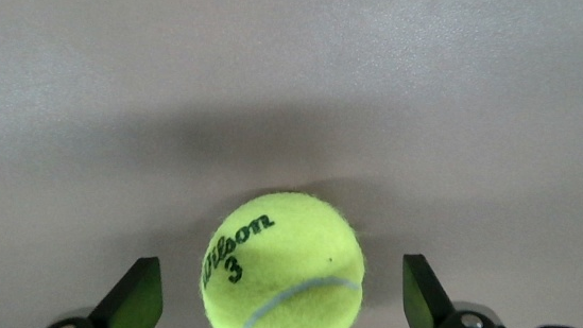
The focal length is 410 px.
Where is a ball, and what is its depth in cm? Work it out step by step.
Pixel: (281, 274)
Edges: (201, 279), (362, 279)
Size in pixels = 362 − 201 = 161 px
Actual size ≈ 6.6 cm
Depth = focal length × actual size / size in pixels = 410 × 6.6 / 161 = 16.8 cm
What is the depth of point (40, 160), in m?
0.206
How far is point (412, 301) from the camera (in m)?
0.135
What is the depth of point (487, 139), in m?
0.198
